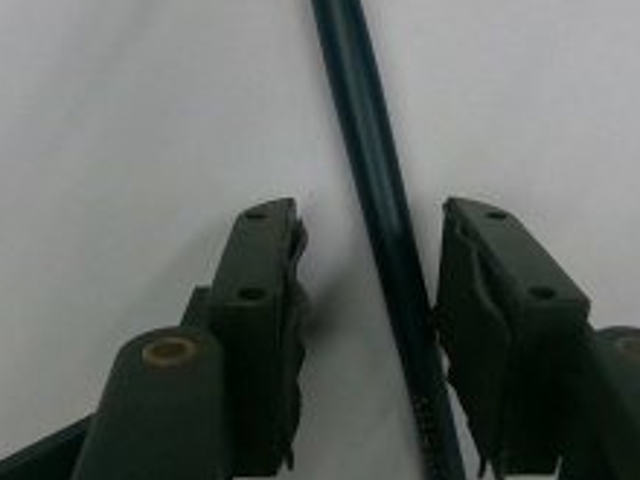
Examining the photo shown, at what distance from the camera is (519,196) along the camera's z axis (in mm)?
113

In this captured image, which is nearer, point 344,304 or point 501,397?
point 501,397

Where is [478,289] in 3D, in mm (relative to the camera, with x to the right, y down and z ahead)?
(21, 7, 83)

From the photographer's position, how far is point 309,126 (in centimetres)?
11.1

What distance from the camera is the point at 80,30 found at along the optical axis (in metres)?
0.109

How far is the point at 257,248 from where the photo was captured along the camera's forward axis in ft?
0.284

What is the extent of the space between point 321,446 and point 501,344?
0.048 metres

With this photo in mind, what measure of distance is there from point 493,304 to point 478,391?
0.012m

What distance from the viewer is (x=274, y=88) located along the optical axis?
0.364 feet

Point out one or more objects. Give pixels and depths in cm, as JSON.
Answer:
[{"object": "brush", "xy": [382, 222], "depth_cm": 10.8}]

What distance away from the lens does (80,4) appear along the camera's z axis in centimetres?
10.9

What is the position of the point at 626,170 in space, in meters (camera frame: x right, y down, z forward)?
(0.056, -0.013, 0.114)

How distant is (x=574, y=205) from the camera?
0.114 meters

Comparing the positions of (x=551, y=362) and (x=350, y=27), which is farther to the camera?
(x=350, y=27)

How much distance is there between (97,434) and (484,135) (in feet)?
0.270

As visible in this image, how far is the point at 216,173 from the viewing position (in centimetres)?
11.0

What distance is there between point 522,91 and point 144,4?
6.7 cm
